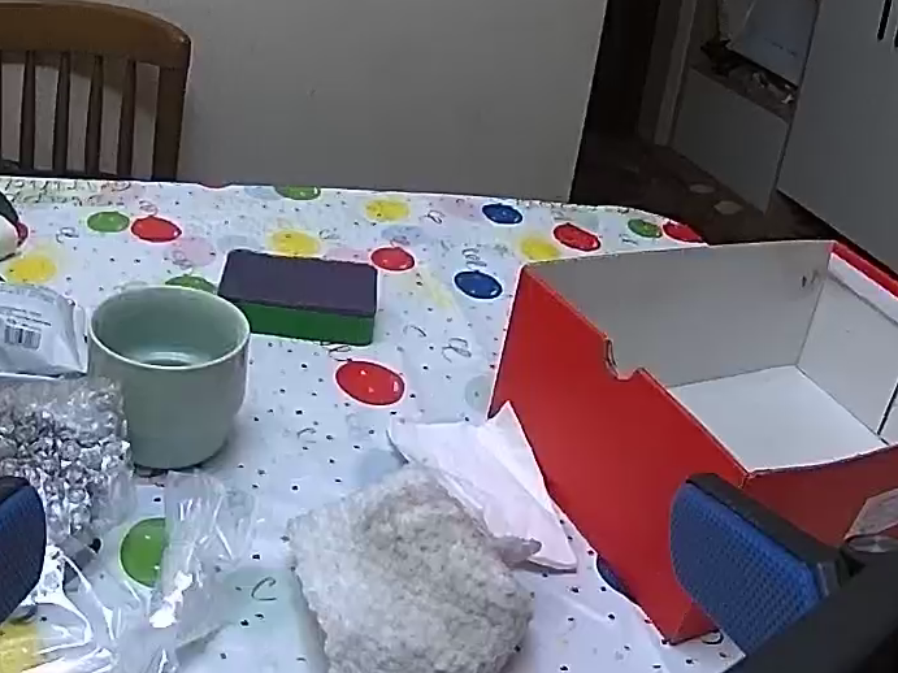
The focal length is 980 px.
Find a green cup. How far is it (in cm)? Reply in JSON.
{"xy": [170, 404], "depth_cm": 46.8}
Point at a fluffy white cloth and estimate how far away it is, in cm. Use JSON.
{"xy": [423, 615], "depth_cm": 38.2}
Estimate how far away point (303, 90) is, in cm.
149.6
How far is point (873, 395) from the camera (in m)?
0.597
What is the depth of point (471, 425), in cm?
57.1
